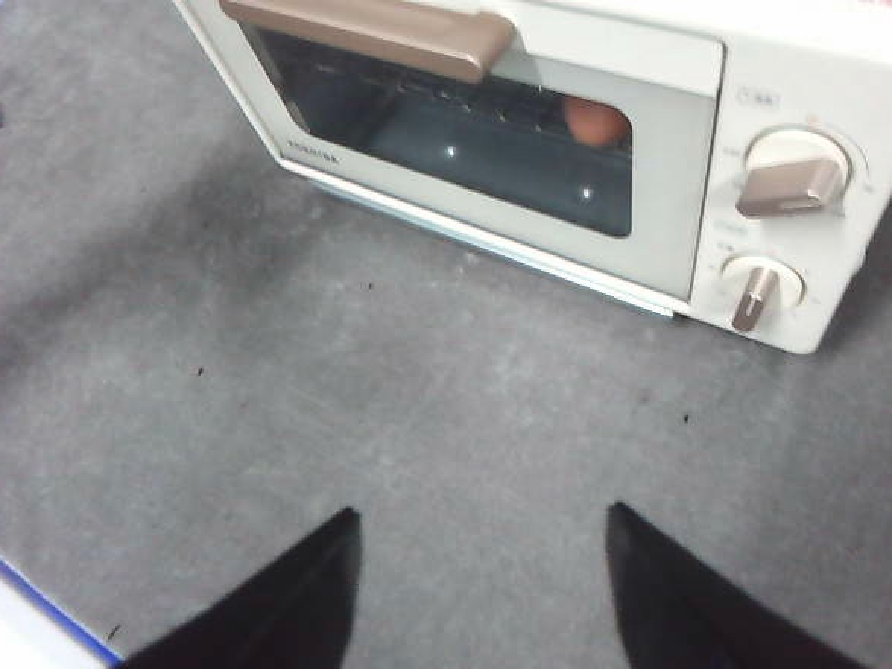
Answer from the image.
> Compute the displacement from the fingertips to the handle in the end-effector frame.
It needs 1.5 cm to the left, 9.1 cm up and 17.7 cm forward.
